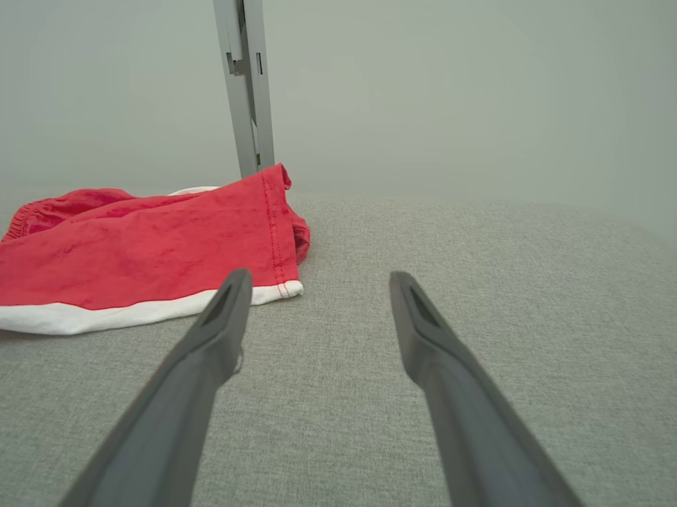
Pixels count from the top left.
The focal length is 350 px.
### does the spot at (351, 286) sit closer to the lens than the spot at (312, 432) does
No

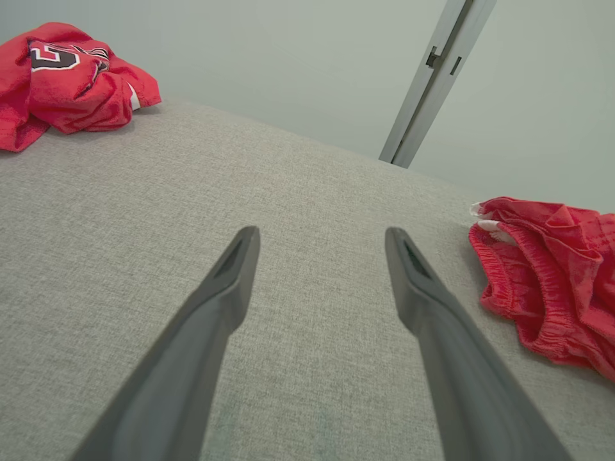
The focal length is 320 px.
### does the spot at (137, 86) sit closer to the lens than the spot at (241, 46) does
Yes

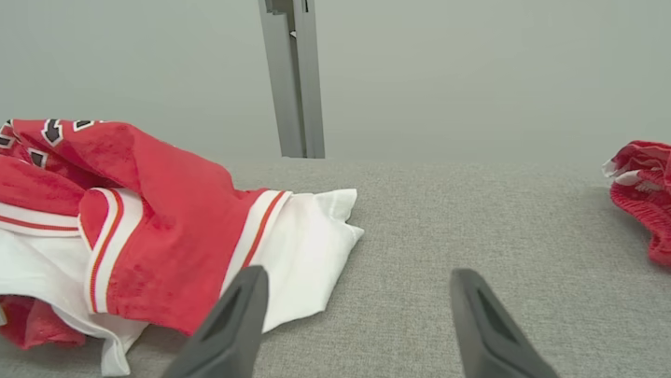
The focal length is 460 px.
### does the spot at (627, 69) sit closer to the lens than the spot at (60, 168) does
No

